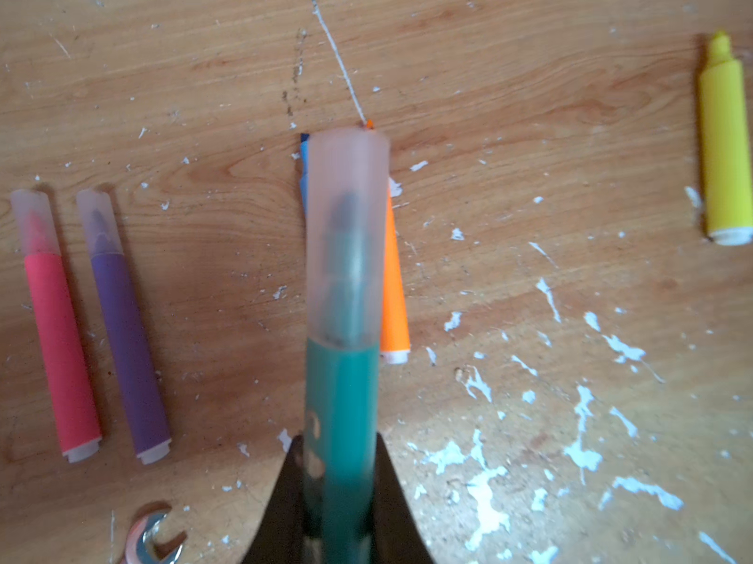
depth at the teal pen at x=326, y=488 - 2.4 inches
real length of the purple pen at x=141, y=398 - 5.4 inches
